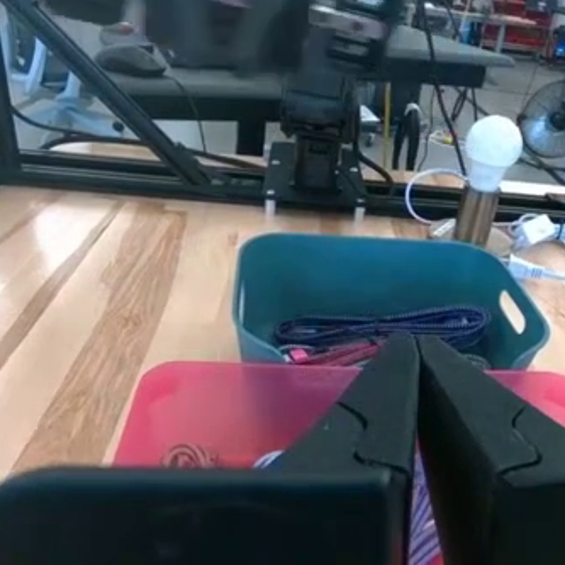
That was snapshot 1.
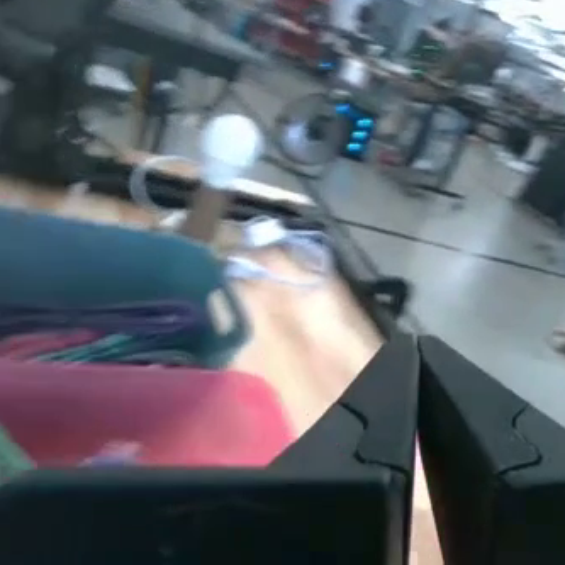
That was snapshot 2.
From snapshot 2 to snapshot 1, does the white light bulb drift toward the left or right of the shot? right
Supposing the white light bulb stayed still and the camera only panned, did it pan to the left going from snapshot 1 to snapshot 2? no
